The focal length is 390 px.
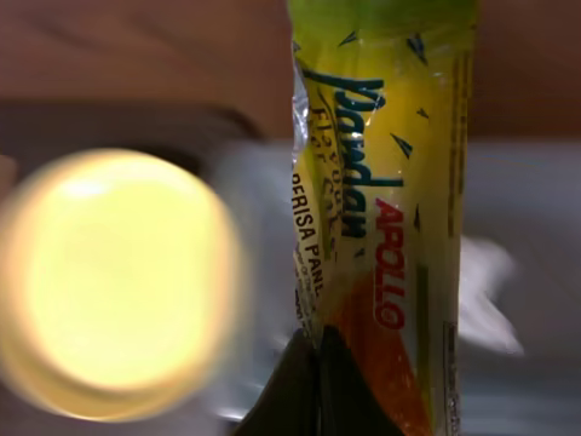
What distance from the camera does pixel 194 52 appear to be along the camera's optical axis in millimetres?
332

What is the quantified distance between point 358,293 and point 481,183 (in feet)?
0.752

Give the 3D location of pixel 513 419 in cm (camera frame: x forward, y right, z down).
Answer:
(25.8, 15.1, 13.7)

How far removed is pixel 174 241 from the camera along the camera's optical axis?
0.982 ft

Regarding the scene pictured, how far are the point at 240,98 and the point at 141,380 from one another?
0.743ft

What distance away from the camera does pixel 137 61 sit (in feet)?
1.103

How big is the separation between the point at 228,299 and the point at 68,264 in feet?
0.426

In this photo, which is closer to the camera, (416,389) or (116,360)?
(416,389)

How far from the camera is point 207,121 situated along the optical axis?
311 millimetres

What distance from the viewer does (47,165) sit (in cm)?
32.3

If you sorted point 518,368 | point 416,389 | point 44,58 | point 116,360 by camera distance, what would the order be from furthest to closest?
point 44,58 > point 116,360 > point 518,368 > point 416,389

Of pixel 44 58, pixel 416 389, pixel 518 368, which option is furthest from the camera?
pixel 44 58

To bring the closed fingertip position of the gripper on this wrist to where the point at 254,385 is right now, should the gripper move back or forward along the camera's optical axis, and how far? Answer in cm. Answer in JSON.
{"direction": "forward", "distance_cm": 18.4}

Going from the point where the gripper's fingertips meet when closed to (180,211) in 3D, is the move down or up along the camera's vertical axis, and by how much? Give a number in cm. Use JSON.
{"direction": "up", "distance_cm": 3.9}

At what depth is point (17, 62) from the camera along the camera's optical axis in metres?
0.349

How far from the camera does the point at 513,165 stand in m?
0.286

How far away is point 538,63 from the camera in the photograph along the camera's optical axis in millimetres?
300

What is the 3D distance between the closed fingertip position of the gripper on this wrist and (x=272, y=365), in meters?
0.195

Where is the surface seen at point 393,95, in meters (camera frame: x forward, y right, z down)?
(0.103, 0.027, -0.033)

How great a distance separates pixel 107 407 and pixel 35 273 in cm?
11.5

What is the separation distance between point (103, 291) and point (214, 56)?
20.7 cm

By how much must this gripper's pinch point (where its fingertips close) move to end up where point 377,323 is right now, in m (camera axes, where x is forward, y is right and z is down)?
(0.004, 0.018, -0.008)

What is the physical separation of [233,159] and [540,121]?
239 mm

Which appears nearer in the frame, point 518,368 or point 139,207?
point 518,368

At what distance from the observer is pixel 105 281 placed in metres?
0.303

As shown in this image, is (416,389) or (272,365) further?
(272,365)

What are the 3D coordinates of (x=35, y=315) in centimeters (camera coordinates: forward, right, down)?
(30.2, -19.1, 7.3)
